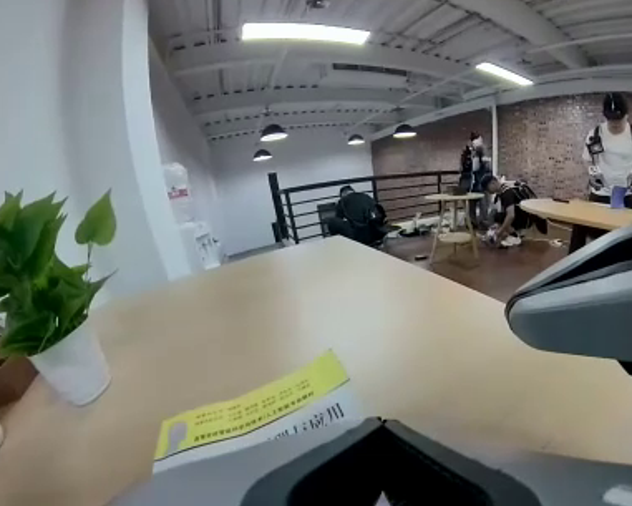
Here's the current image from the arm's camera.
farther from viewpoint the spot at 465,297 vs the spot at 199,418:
spot at 465,297
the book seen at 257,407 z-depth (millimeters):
200
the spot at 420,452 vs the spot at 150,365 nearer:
spot at 420,452
